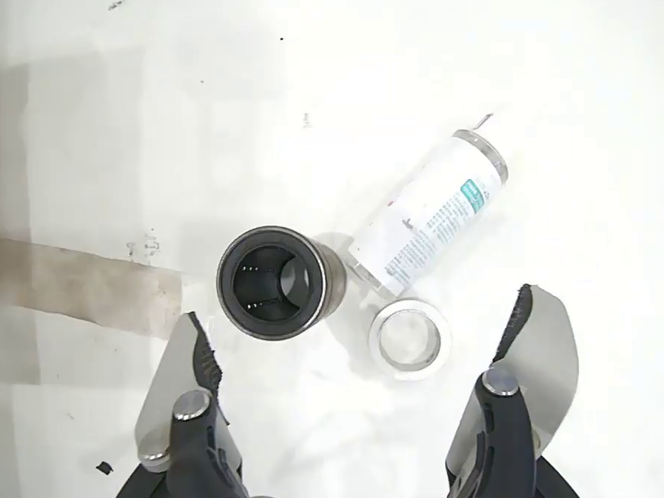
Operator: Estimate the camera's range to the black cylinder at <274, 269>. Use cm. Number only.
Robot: 19.7
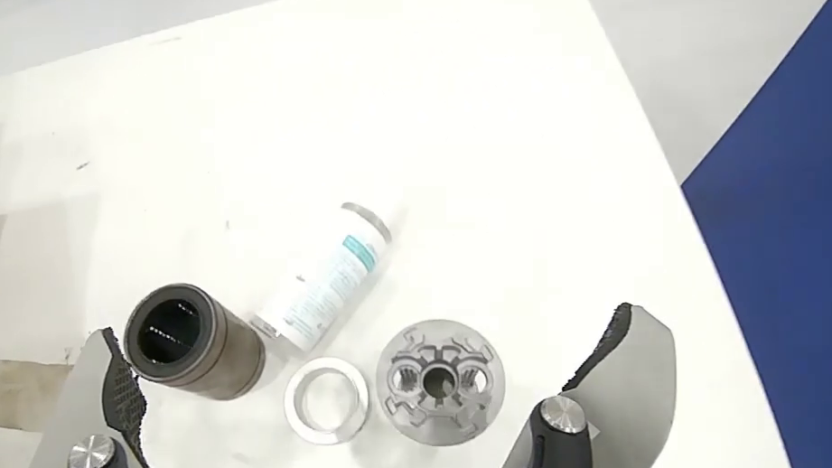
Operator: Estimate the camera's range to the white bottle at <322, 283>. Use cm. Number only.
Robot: 24.7
